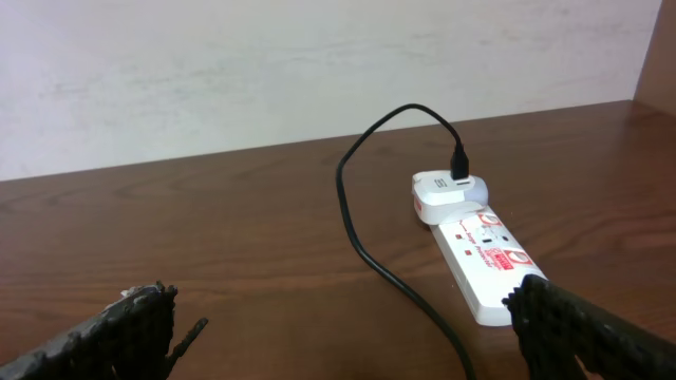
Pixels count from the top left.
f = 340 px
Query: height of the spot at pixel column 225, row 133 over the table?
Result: 3.5 centimeters
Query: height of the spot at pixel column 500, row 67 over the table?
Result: 8.6 centimeters
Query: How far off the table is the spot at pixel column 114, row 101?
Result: 11.7 centimeters
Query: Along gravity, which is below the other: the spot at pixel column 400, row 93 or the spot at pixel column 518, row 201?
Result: the spot at pixel column 518, row 201
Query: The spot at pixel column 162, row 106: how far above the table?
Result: 9.7 centimeters
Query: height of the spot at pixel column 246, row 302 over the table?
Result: 0.0 centimeters
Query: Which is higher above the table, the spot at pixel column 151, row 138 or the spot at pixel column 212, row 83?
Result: the spot at pixel column 212, row 83
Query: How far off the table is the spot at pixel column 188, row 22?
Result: 21.8 centimeters
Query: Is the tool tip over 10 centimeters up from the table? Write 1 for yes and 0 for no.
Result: 1
